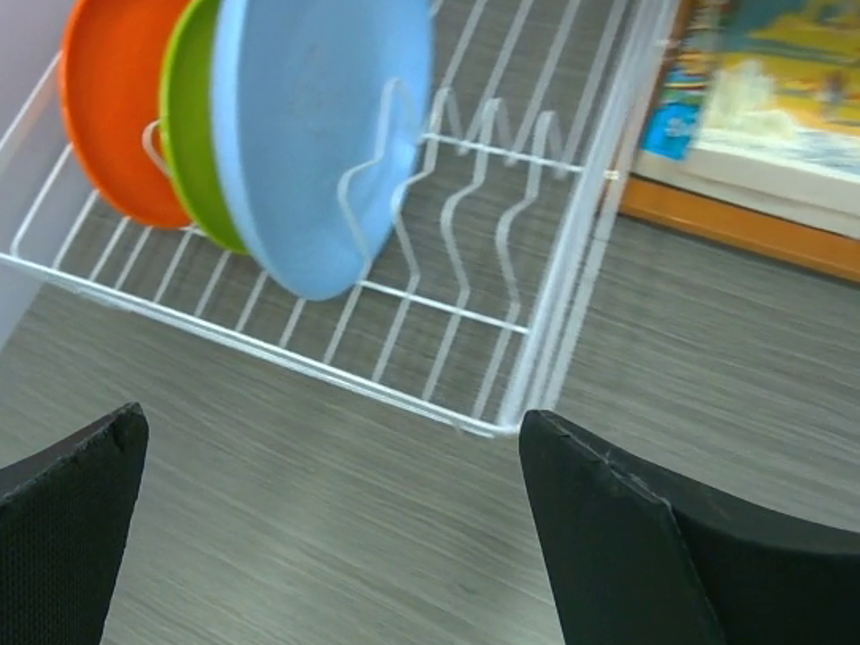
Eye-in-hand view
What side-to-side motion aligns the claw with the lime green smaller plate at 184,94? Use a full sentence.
Measured left/right from the fingertips, the lime green smaller plate at 184,94 sits 3.1 inches to the left.
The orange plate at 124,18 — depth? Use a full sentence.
The camera sees the orange plate at 124,18 at a depth of 13.3 inches.
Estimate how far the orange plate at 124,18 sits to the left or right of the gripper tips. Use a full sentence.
Seen from the wrist camera, the orange plate at 124,18 is offset from the fingertips by 4.7 inches to the left.
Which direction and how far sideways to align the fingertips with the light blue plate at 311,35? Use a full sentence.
To be in line with the light blue plate at 311,35, the fingertips should slide 0.6 inches to the left.
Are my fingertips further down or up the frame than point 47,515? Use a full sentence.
In the frame, the fingertips appear further up.
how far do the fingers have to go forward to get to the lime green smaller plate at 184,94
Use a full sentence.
To be level with the lime green smaller plate at 184,94, the gripper must still advance 8.5 inches.
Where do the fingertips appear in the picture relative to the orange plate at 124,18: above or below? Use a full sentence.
The fingertips appear below the orange plate at 124,18 in the picture.
